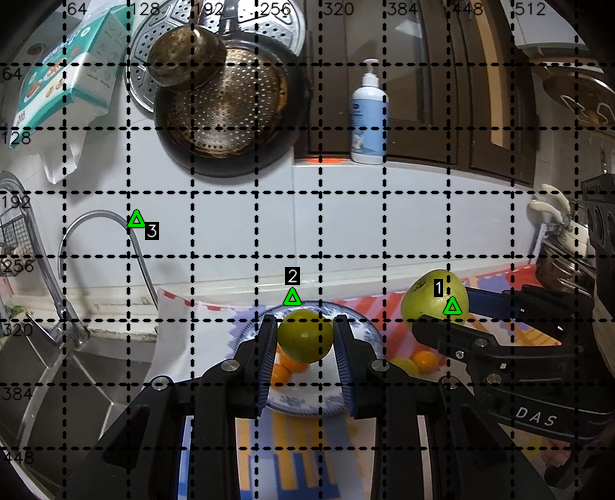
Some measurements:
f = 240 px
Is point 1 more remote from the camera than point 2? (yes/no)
no

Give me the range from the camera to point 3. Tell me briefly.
Point 3 lies at roughly 32 cm from the camera.

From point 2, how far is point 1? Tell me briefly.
The direct distance between point 2 and point 1 works out to 31 cm.

